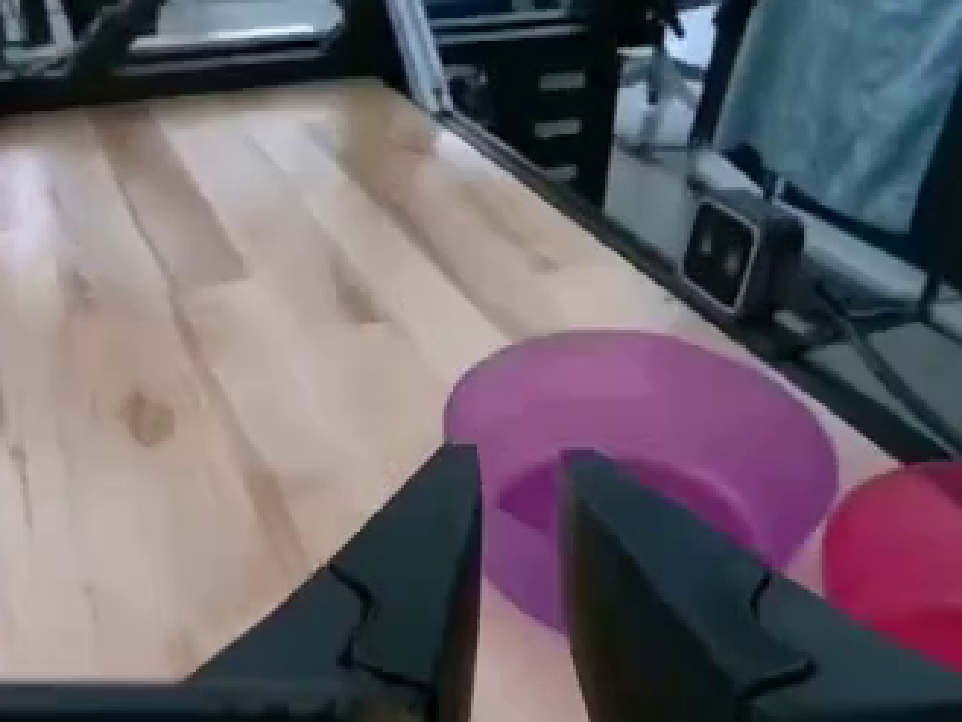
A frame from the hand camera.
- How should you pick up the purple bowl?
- Pinch its rim gently and keep it level.
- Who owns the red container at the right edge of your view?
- I can't tell who owns it from the photo.
- How far should I advance the hand so its fingertips are level with the purple bowl at pixel (633, 439)? (in meters) A rough figure will do.
- That'd be 0.22 m.
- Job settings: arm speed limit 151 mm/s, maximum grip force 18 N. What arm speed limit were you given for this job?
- 151 mm/s
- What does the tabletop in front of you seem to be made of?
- It seems to be made of light-coloured wood planks.
